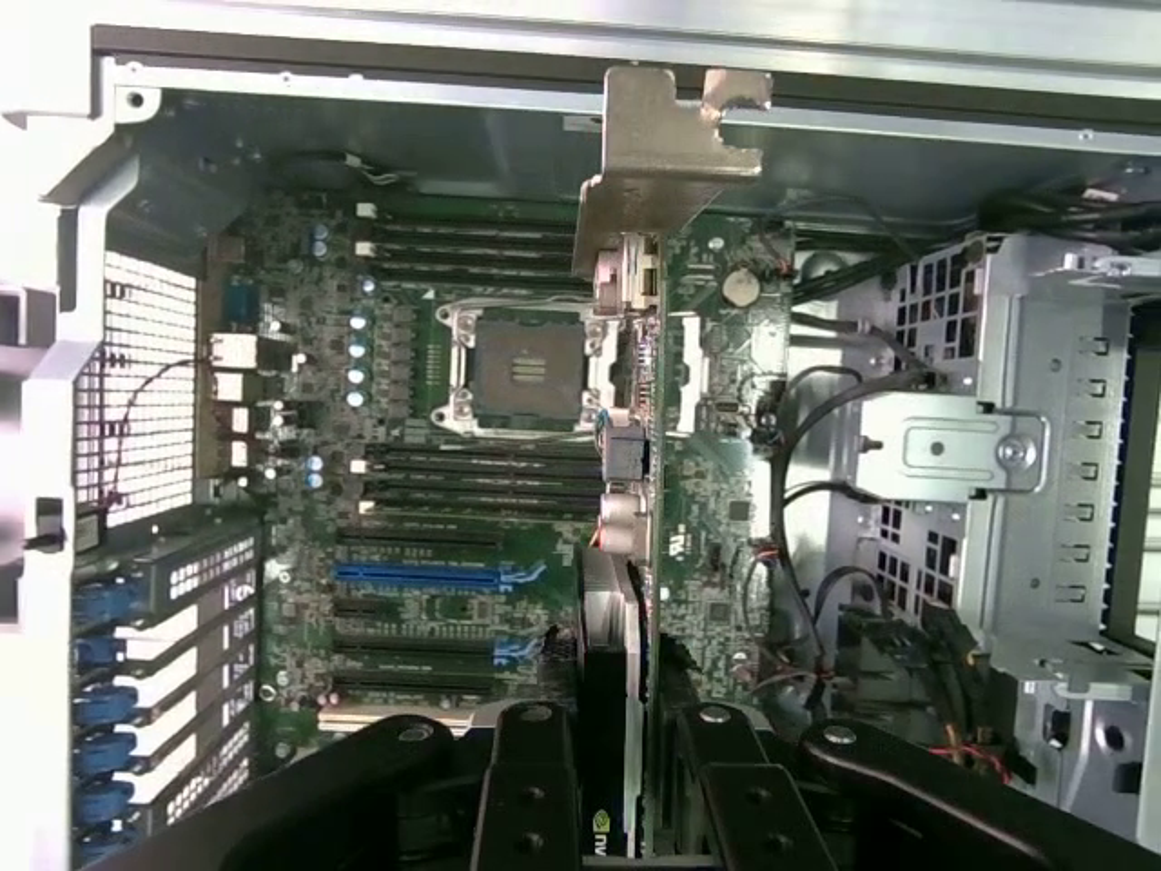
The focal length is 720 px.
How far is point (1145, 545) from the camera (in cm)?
32.4
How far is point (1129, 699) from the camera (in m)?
0.28
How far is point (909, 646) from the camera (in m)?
0.32
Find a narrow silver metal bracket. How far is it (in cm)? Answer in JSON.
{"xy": [933, 445], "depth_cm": 32.1}
